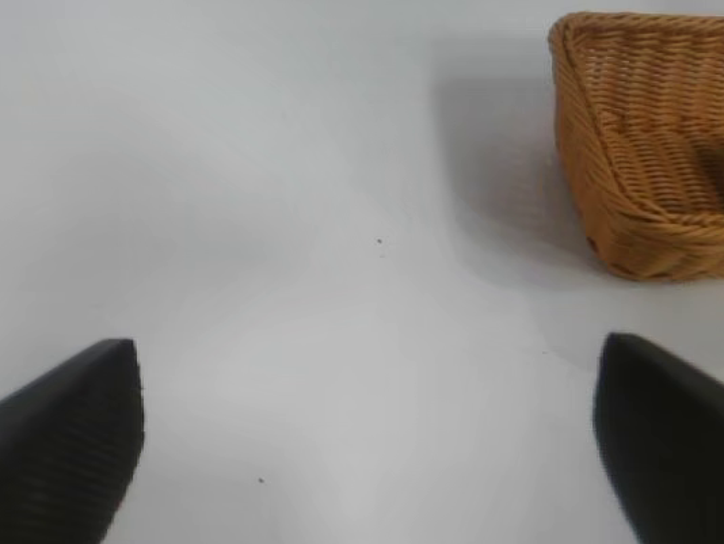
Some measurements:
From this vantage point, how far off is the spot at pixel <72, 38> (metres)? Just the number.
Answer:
0.558
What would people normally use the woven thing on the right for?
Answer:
Holding or carrying small items
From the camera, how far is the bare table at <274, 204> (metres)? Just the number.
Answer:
0.465
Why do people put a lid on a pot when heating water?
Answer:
To keep heat in so it boils faster
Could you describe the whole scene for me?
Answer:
A pale, mostly empty surface fills the view, with a few tiny dark specks on it. A brown wicker basket sits at the upper right, partly cut off by the edge of the picture. Two dark, blurry gripper fingers show in the lower corners.
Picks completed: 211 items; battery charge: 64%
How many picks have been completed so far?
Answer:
211 items have been picked so far.
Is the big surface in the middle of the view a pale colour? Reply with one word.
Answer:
Yes
